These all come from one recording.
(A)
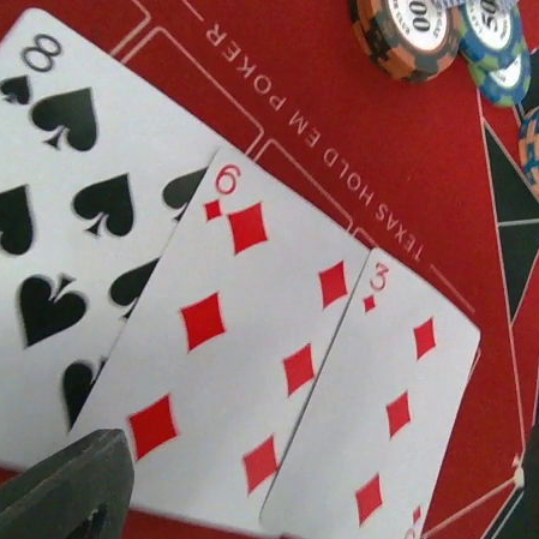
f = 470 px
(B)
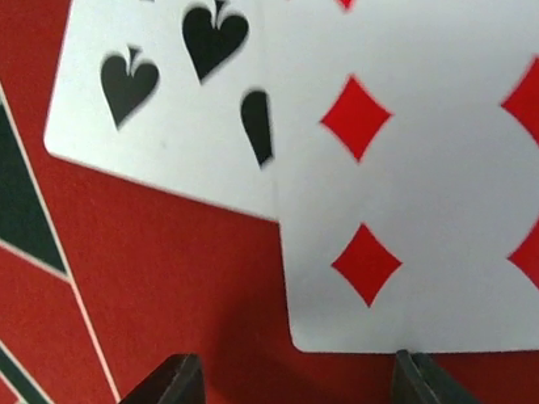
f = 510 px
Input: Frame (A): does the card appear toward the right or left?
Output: right
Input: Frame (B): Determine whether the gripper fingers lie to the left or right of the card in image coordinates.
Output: left
